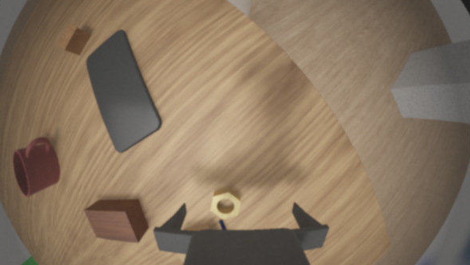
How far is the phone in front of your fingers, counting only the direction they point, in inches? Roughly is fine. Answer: 2
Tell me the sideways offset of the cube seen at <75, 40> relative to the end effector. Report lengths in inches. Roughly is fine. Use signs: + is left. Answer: 9
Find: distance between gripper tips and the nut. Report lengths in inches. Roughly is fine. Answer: 2
